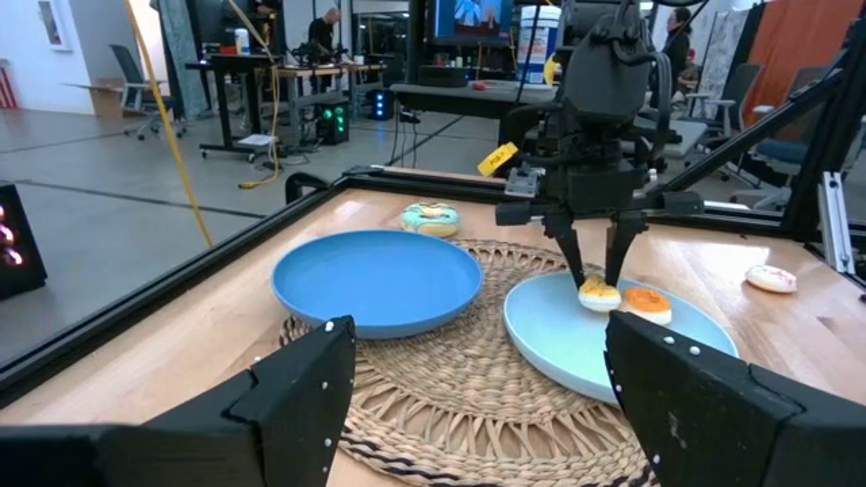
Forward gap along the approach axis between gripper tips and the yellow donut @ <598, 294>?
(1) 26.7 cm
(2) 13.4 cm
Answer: 1
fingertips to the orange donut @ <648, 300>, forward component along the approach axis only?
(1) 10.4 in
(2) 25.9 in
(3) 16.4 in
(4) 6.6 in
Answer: 1
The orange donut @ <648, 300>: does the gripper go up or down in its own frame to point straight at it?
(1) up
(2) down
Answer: 2
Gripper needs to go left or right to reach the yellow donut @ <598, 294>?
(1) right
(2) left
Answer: 1
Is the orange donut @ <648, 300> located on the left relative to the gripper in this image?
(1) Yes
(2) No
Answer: 2
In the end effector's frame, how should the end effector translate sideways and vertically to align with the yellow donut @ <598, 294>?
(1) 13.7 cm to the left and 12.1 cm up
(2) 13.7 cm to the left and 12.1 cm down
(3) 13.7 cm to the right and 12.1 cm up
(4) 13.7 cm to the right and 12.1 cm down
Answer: 4
